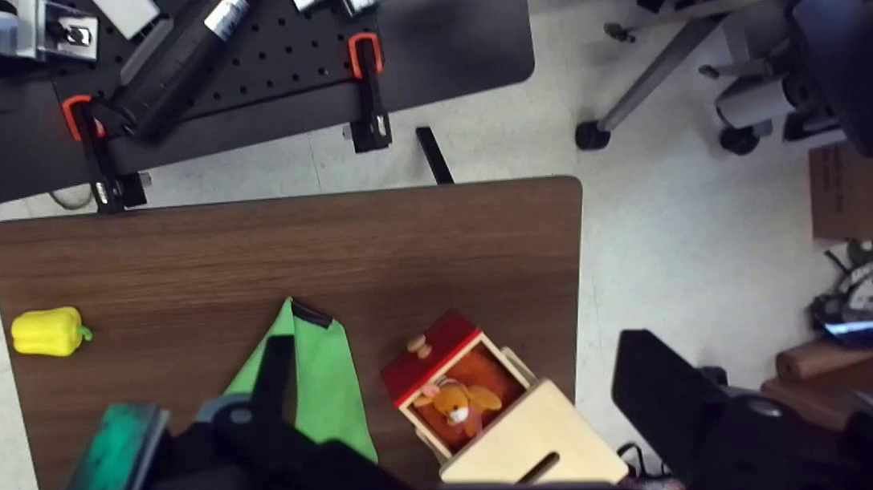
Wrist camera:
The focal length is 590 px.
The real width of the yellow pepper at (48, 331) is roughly 4.9 cm.
